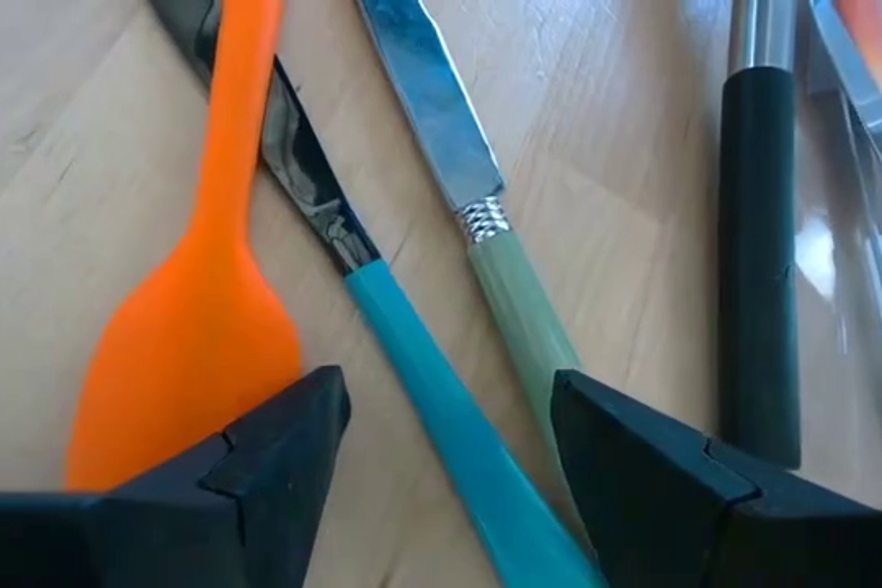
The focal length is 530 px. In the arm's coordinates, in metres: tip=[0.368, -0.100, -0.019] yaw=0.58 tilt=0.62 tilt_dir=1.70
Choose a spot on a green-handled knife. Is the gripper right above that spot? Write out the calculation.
Green-handled knife: at (521, 311)
Going straight down, the gripper lands at: (442, 391)
Offset right in the image ≈ 0.013 m
Offset up in the image ≈ 0.016 m
Image right, in the arm's axes = (cos(yaw), sin(yaw)) = (cos(0.58), sin(0.58)) = (0.836, 0.548)
Image up, in the arm's axes = (-sin(yaw), cos(yaw)) = (-0.548, 0.836)
Move = offset right × image right + offset up × image up = 0.013 × (0.836, 0.548) + 0.016 × (-0.548, 0.836) = (0.002, 0.020) m
Target = tip + move = (0.368, -0.100) + (0.002, 0.020) = (0.370, -0.080) m
Length of the move = √(0.002² + 0.020²) = 0.02010 m
Lined up (within 0.02 m)? 0.02010 ≥ 0.02, so no
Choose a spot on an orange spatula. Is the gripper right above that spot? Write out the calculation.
Orange spatula: at (200, 311)
Going straight down, the gripper lands at: (442, 391)
Offset right in the image ≈ -0.048 m
Offset up in the image ≈ 0.014 m
Image right, in the arm's axes = (cos(yaw), sin(yaw)) = (cos(0.58), sin(0.58)) = (0.836, 0.548)
Image up, in the arm's axes = (-sin(yaw), cos(yaw)) = (-0.548, 0.836)
Move = offset right × image right + offset up × image up = -0.048 × (0.836, 0.548) + 0.014 × (-0.548, 0.836) = (-0.048, -0.015) m
Target = tip + move = (0.368, -0.100) + (-0.048, -0.015) = (0.320, -0.115) m
Length of the move = √((-0.048)² + (-0.015)²) = 0.050 m
Lined up (within 0.02 m)? 0.050 ≥ 0.02, so no
